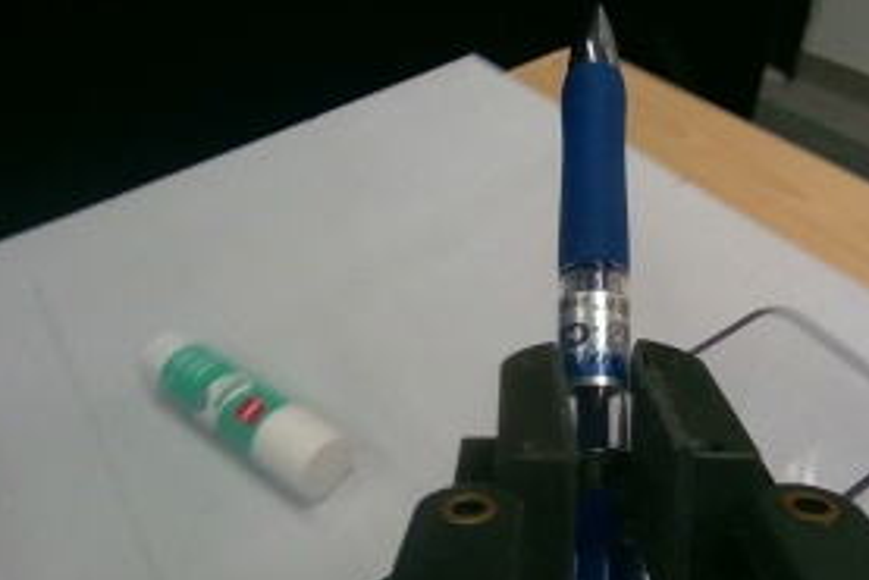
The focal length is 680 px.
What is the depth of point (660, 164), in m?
0.414
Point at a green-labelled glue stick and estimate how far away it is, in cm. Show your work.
Position in the image: (293, 446)
Opposite edges: (225, 440), (265, 387)
Apparent size = sqrt((265 - 225)^2 + (440 - 387)^2) = 66 px
Real size ≈ 2.3 cm
Distance from the camera = focal length * real size / apparent size = 680 * 2.3 / 66 = 23.7 cm
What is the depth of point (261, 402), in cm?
24.7
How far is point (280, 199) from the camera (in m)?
0.372
